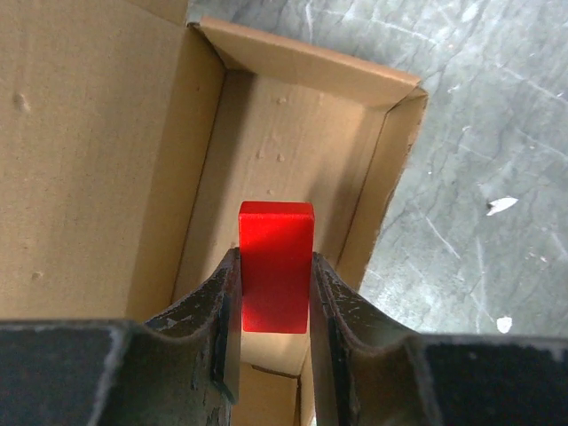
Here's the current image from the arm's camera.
Prompt: Which direction of camera yaw, left or right, would take the larger carton at (145, 123) farther from the middle of the image?
Response: right

Prompt: Rotating the image by a half turn, which half holds the larger carton at (145, 123), left or right?
Response: right

